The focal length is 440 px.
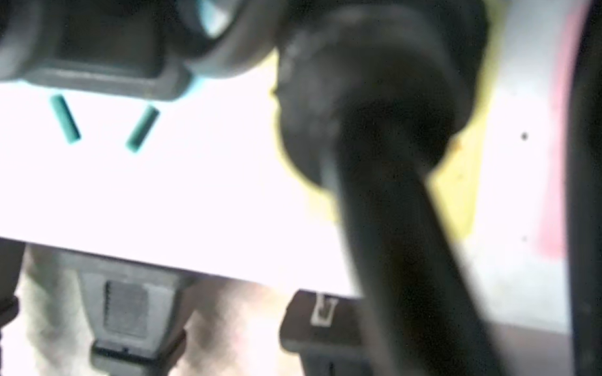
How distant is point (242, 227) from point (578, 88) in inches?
2.43

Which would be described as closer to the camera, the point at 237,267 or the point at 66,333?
the point at 237,267

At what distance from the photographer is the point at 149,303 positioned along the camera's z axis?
0.098 meters

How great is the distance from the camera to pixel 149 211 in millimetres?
91

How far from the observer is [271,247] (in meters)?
0.087

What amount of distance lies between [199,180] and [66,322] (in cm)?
6.2

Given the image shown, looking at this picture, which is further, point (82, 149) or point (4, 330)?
point (4, 330)

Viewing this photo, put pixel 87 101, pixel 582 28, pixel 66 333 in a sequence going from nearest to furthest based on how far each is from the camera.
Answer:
pixel 582 28
pixel 87 101
pixel 66 333

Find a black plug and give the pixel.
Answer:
(323, 340)

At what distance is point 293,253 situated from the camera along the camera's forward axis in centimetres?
8.6

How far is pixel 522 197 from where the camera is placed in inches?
2.87

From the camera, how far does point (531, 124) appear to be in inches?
2.69

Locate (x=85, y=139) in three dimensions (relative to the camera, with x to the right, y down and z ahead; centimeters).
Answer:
(-4.1, -0.9, 9.0)

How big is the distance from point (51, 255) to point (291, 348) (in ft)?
0.235

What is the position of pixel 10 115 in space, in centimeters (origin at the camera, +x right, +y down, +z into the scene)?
(-5.7, -1.4, 9.2)

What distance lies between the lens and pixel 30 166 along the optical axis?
0.309 feet

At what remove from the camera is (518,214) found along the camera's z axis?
7.4 cm
